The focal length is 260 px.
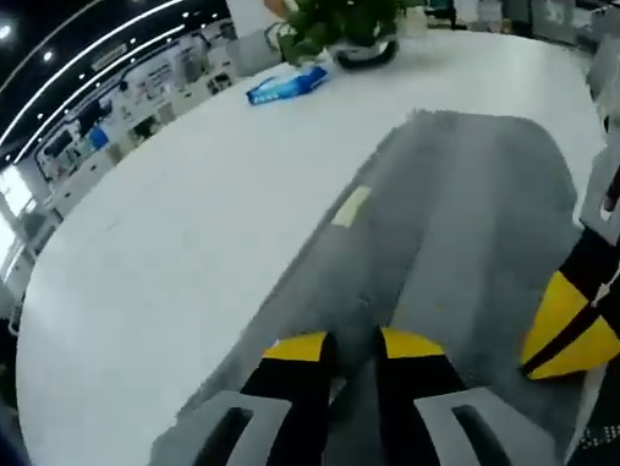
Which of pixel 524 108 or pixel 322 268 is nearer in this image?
pixel 322 268

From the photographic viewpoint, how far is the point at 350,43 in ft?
1.45

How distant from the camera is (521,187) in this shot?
5.03 inches

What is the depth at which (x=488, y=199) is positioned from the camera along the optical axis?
13.4 cm

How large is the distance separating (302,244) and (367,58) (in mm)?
538

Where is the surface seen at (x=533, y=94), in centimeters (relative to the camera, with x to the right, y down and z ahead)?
(35.9, -22.9, 25.9)

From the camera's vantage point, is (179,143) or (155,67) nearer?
(179,143)

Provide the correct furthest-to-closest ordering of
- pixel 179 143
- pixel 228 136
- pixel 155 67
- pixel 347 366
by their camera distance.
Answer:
pixel 155 67 → pixel 179 143 → pixel 228 136 → pixel 347 366

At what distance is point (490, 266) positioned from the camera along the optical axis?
0.11 metres

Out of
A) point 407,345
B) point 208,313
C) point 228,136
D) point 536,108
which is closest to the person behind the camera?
point 407,345

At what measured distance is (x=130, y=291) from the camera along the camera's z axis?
225mm

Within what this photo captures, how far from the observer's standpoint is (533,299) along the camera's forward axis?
9.4 cm

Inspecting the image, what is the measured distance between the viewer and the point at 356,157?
0.25 metres

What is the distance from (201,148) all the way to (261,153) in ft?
0.62

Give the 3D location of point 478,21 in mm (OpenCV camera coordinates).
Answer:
(3105, -4173, 2941)

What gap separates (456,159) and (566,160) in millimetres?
142

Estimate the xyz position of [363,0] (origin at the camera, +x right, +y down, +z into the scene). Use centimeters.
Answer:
(8.9, -48.0, 36.7)

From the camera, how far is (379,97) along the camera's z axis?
1.183 ft

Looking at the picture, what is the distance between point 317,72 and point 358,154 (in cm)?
36.6

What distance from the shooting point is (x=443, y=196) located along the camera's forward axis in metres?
0.15

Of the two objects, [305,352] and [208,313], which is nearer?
[305,352]

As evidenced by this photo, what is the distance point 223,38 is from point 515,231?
6668 millimetres

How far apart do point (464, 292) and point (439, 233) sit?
0.04m
